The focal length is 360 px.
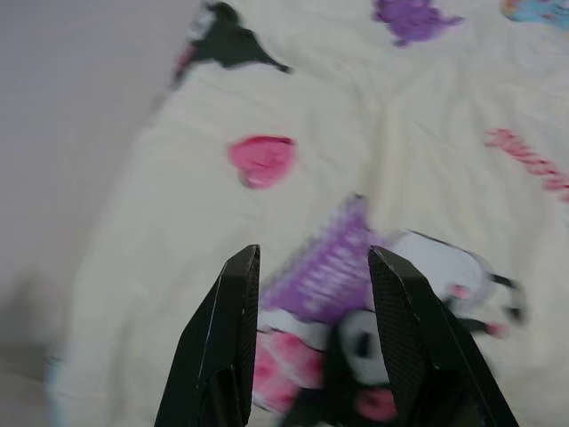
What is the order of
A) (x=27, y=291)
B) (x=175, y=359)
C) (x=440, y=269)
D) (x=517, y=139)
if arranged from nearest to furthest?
(x=175, y=359) < (x=440, y=269) < (x=517, y=139) < (x=27, y=291)

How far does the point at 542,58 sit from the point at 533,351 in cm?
30.9

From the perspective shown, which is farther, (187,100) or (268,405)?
(187,100)

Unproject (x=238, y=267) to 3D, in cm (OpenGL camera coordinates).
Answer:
(-1.2, -1.4, -9.5)

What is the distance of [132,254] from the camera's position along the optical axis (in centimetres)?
35.1

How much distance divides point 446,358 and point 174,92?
50.7 cm

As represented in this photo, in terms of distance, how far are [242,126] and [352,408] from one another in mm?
298

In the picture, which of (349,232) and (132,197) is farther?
(132,197)

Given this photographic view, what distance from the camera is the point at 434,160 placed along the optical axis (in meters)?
0.352

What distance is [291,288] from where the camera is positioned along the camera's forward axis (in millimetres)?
312

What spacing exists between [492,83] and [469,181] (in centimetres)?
13.4

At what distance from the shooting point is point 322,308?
30.2 cm

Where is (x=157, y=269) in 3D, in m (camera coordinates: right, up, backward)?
(-0.120, -0.052, -0.339)

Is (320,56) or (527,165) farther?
(320,56)

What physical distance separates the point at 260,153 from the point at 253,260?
0.969ft

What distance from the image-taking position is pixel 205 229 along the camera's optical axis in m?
0.351

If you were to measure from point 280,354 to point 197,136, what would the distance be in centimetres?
25.1

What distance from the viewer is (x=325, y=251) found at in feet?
1.054

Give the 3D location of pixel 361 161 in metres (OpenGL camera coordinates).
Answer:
(0.074, 0.051, -0.360)

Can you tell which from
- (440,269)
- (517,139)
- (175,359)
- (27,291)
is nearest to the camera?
(175,359)

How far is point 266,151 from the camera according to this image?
387mm

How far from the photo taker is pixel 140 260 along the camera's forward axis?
34.7cm

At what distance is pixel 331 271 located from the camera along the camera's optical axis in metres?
0.312
